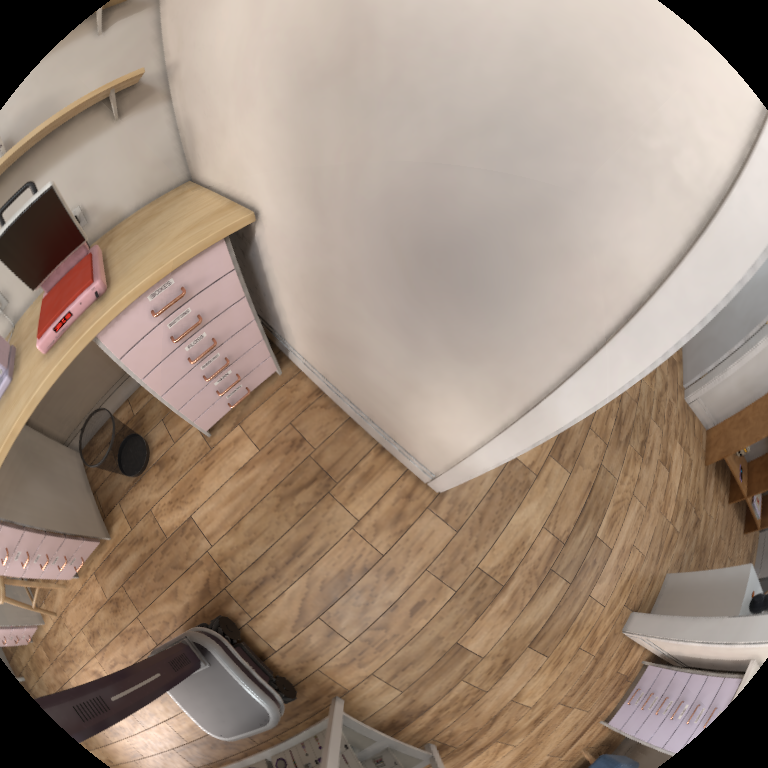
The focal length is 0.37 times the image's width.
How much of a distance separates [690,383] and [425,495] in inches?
97.41

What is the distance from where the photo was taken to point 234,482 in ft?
3.264

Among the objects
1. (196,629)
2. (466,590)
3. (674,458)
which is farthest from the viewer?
(674,458)

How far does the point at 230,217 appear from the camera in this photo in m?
0.566

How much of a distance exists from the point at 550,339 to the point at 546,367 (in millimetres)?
47

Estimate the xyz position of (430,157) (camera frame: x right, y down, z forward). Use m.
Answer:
(0.052, -0.255, 0.246)

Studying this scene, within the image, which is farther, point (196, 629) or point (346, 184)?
point (196, 629)

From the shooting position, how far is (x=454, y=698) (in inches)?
23.96

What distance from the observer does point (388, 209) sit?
34.4 cm

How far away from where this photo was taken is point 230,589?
785mm

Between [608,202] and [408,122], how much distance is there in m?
0.227

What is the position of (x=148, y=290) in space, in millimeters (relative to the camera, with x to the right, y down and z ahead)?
(-565, -224, 491)

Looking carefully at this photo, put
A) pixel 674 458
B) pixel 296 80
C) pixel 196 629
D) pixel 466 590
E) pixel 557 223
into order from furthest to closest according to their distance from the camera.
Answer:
pixel 674 458 → pixel 466 590 → pixel 196 629 → pixel 296 80 → pixel 557 223

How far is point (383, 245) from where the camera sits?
403 mm

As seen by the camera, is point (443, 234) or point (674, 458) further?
point (674, 458)

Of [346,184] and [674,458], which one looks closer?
[346,184]

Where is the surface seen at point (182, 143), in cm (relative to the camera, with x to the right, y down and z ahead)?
(-75.3, -89.8, 59.1)

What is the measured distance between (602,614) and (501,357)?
1511 millimetres

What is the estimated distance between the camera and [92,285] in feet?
1.282

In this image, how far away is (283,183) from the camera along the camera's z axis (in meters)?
0.445

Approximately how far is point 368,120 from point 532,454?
1.310 m

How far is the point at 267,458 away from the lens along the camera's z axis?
1.058m

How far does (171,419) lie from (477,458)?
131.2 cm
